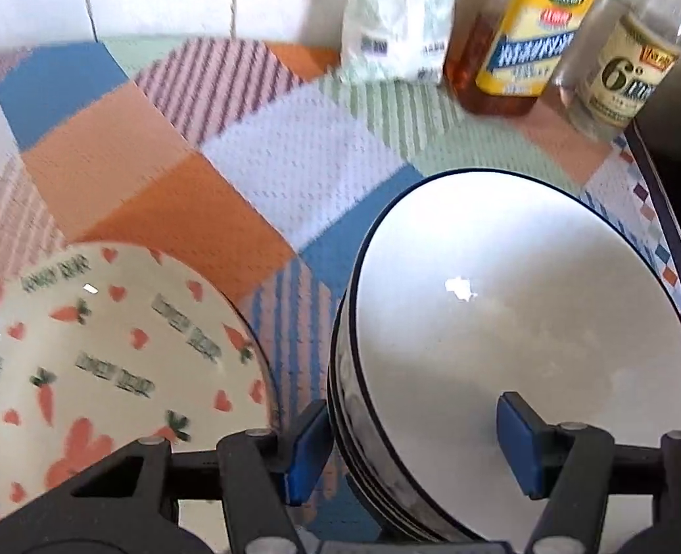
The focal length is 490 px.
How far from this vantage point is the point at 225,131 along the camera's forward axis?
0.384 meters

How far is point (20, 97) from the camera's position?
1.228ft

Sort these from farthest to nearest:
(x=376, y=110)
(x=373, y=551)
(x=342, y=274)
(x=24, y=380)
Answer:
(x=376, y=110) > (x=342, y=274) > (x=24, y=380) > (x=373, y=551)

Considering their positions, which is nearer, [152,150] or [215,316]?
[215,316]

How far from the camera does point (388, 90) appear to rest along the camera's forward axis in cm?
43.5

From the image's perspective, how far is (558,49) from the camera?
1.214 ft

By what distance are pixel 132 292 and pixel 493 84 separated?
337mm

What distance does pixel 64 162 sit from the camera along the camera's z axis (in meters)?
0.346

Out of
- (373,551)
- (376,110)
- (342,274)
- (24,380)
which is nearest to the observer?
(373,551)

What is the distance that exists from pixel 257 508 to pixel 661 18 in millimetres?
471

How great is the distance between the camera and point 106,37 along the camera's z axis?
0.424 meters

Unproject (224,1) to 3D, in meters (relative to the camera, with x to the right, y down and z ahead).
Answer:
(-0.117, -0.258, 0.407)

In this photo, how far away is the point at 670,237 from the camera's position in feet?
1.305

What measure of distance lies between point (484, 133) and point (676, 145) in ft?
1.097

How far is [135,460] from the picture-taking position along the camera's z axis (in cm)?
9.0

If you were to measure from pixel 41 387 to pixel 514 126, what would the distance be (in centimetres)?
44.2

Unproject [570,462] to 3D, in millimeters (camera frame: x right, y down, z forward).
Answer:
(42, 35, 80)

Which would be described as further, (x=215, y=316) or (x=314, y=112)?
(x=314, y=112)

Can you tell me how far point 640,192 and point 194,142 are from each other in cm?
41.6

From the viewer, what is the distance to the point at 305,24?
435 mm

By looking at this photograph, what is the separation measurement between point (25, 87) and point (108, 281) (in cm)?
27.8

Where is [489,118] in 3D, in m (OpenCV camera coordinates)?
(0.137, -0.152, 0.437)
